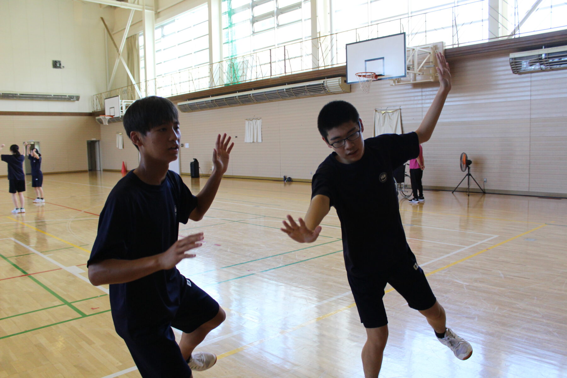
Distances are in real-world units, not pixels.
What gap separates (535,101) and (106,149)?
26014mm

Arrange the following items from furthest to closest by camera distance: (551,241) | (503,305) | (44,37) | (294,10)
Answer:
(44,37) → (294,10) → (551,241) → (503,305)

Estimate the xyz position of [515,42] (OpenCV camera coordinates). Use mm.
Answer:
(5912, -3723, 10828)

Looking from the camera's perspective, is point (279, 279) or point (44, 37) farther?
point (44, 37)

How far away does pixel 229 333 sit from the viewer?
3619 mm

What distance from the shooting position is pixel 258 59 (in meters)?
18.6

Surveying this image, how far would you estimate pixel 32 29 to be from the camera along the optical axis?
25125 millimetres

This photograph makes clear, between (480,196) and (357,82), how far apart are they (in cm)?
475

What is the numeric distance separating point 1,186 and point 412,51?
59.7ft

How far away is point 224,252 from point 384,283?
441 centimetres

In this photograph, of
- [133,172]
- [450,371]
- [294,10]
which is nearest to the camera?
[133,172]

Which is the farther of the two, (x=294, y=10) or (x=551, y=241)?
(x=294, y=10)

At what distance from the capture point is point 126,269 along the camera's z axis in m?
1.61

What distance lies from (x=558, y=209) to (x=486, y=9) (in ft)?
19.9

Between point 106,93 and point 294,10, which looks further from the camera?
point 106,93

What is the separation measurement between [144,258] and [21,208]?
11.0 meters

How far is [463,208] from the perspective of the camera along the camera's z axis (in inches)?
382

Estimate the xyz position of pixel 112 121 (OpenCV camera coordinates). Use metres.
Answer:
(-11.12, -4.40, 27.73)

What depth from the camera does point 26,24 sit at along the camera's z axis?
2492 cm

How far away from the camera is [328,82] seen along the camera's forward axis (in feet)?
49.1

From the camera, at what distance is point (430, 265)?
539 centimetres

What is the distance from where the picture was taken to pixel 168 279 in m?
1.98

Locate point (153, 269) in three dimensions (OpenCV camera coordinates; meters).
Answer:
(-0.50, 0.31, 1.62)
